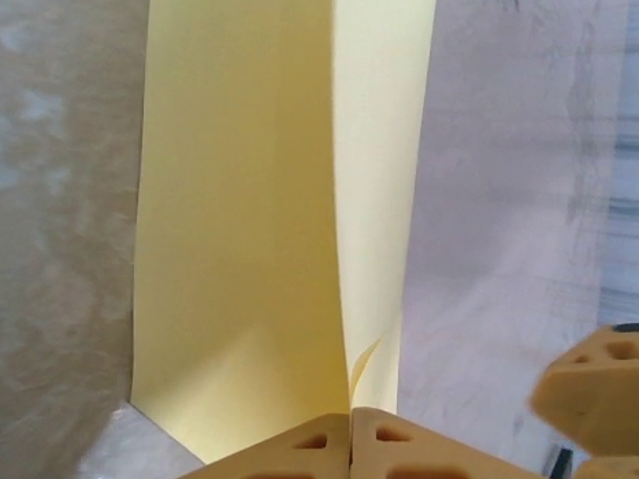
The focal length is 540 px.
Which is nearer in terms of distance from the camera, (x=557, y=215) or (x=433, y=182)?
(x=433, y=182)

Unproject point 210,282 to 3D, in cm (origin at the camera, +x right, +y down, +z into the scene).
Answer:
(-2.0, 0.8, 10.1)

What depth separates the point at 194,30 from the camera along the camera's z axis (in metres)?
0.091

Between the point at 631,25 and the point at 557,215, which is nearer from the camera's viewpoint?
the point at 557,215

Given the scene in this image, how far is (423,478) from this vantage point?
0.071 meters

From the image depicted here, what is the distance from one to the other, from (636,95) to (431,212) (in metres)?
0.501

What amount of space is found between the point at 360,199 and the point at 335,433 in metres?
0.076

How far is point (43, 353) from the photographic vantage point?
8.0 cm

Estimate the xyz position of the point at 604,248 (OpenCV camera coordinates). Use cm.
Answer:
(32.0, 1.0, 58.3)

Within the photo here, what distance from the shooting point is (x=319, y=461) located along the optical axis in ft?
0.239

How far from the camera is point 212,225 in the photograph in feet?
0.326

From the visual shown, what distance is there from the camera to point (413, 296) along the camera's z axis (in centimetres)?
18.3

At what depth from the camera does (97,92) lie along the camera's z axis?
3.22 inches

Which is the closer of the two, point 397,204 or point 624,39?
point 397,204

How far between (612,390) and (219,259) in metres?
0.124

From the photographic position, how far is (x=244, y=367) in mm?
109

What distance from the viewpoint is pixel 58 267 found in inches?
3.17

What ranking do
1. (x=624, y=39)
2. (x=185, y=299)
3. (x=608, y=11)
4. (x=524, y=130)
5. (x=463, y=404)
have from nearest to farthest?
1. (x=185, y=299)
2. (x=463, y=404)
3. (x=524, y=130)
4. (x=608, y=11)
5. (x=624, y=39)

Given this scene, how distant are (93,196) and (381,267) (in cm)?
9.6

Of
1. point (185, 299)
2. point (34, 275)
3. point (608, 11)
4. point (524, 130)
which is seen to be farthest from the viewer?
point (608, 11)

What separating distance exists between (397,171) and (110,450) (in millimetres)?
108

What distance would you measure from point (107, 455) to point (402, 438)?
5.0 centimetres

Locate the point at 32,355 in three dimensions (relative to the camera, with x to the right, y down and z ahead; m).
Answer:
(-0.042, 0.017, 0.079)
